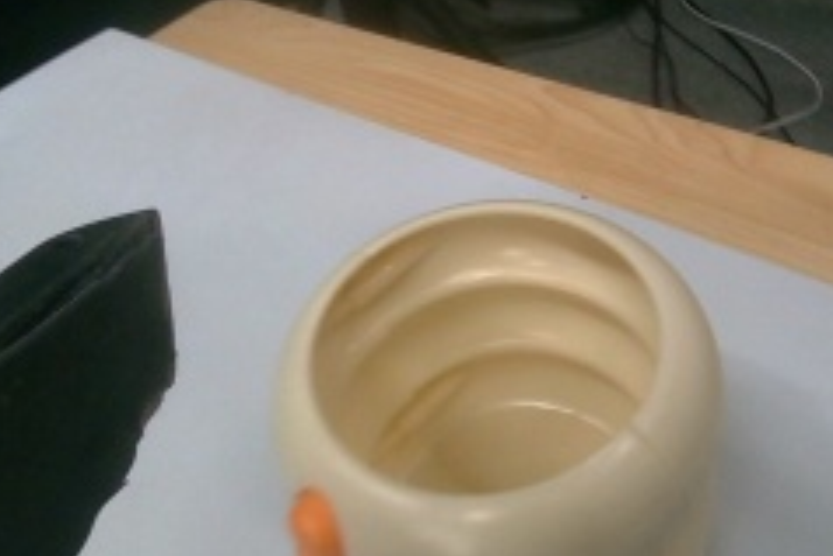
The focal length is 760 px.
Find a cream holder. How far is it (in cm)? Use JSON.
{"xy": [502, 379], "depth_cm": 23.1}
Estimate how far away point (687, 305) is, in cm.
16.9
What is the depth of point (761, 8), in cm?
161.0
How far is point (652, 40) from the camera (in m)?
1.59
